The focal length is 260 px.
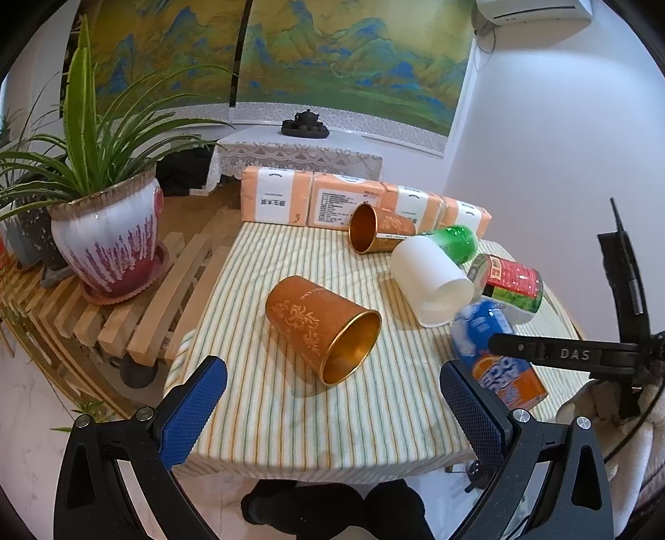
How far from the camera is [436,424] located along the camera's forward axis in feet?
0.614

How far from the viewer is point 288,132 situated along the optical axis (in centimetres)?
112.5

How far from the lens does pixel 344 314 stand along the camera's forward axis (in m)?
0.185

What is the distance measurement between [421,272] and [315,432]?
0.192 metres

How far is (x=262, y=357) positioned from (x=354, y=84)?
172.0 centimetres

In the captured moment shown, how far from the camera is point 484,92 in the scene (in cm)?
120.2

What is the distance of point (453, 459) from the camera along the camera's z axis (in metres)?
0.180

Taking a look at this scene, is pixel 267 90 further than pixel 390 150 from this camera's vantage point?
No

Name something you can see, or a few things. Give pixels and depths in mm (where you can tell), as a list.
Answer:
- potted plant (106,243)
- wooden slatted bench (122,327): 230 mm
- green cup (455,243): 361 mm
- white cup (432,279): 255 mm
- red-green cup (511,282): 272 mm

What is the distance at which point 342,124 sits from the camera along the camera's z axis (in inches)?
60.09

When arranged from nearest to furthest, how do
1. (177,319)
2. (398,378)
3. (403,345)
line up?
(398,378) → (403,345) → (177,319)

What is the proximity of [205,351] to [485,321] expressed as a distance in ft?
0.874

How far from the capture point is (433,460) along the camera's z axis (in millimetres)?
168

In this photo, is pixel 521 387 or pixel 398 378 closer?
pixel 521 387

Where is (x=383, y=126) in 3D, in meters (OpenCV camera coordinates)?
(0.340, -0.974, 1.536)

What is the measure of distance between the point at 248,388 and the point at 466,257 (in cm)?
36.5

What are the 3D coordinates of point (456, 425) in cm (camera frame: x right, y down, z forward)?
(11.5, 14.2, 18.7)

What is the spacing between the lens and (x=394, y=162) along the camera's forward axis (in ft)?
5.567
